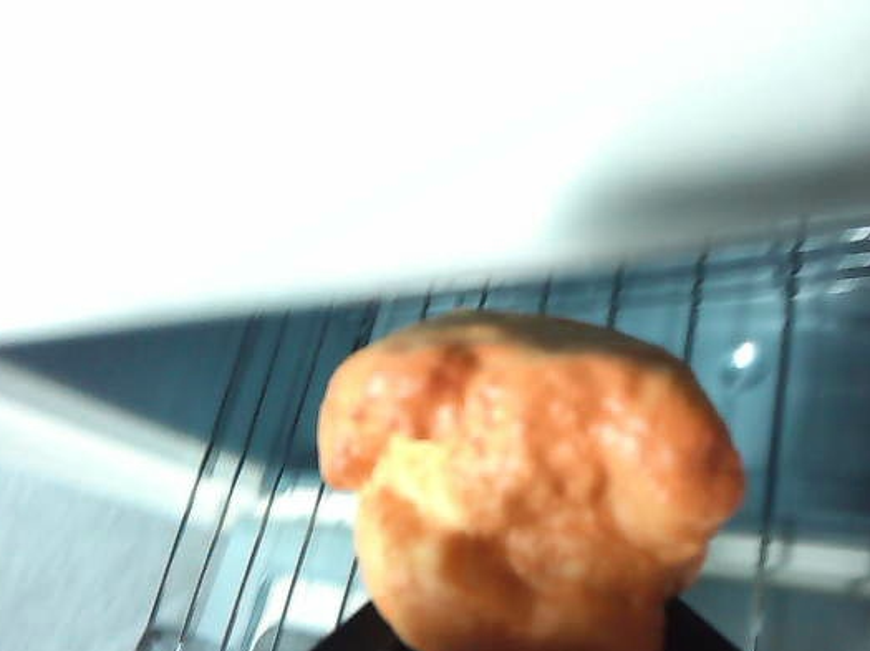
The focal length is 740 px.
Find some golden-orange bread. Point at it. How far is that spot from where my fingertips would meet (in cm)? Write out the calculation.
Where the fingertips would meet: at (524, 574), depth ≈ 12.3 cm
Golden-orange bread: at (544, 464), depth ≈ 7.7 cm
Ahead = object depth - fingertip depth = 7.7 - 12.3 = -4.6 cm
Right of the fingertips ≈ 0.2 cm
Down from the fingertips ≈ -2.2 cm
Total distance = √(ahead² + right² + down²) = √((-4.6)² + 0.2² + (-2.2)²) = 5.1 cm
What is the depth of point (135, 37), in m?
0.072
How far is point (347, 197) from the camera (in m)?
0.078
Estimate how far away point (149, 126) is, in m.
0.082
